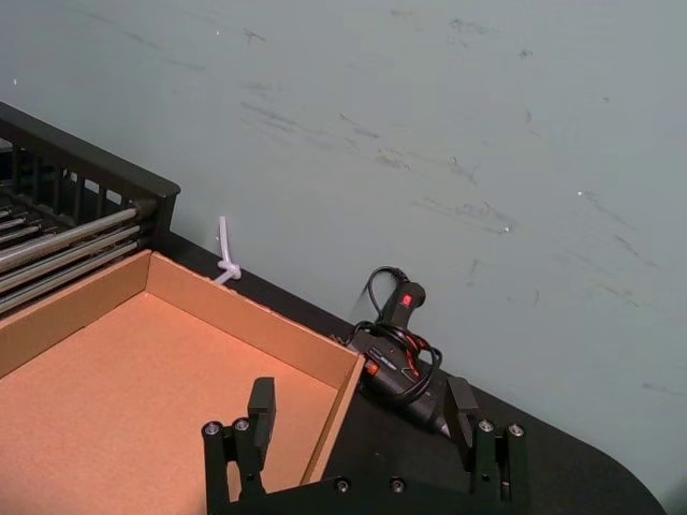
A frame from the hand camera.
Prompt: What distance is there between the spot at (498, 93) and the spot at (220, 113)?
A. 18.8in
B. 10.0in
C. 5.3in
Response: B

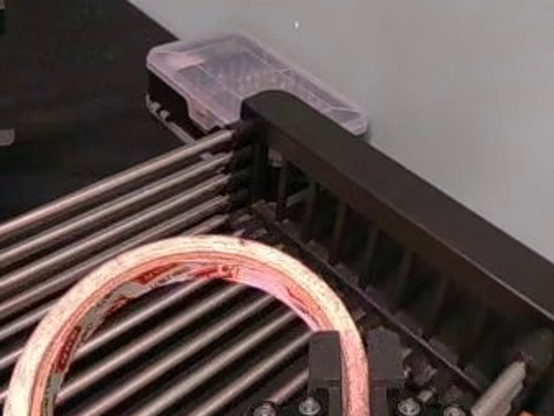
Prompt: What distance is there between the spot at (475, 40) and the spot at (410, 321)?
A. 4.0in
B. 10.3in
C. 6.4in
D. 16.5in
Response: C

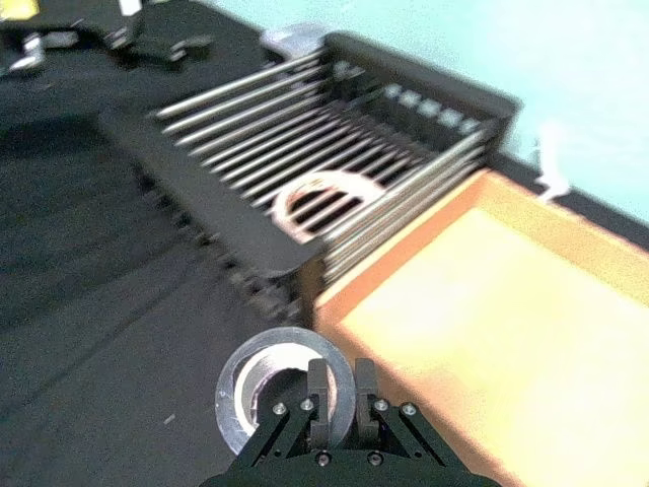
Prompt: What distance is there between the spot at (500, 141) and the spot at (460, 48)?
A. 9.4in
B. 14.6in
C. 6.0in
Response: C

